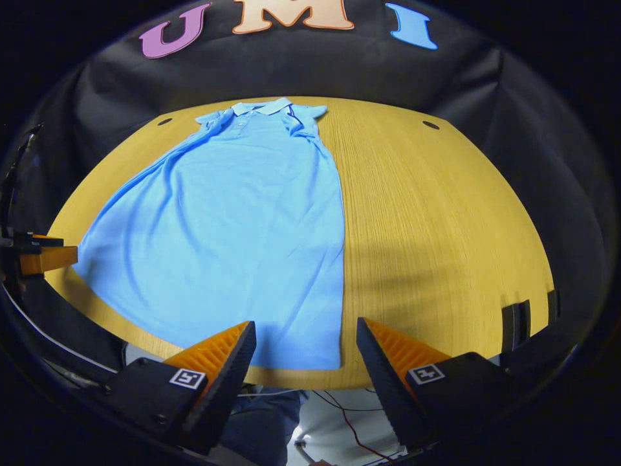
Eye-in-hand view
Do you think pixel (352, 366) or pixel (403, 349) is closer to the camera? Pixel (403, 349) is in front.
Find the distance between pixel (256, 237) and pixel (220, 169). Close to 151 mm.
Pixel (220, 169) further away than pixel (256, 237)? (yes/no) Yes.
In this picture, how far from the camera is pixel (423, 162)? 316 mm.
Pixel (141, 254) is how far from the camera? It's about 179 mm away.
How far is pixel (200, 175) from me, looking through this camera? Close to 260 mm.
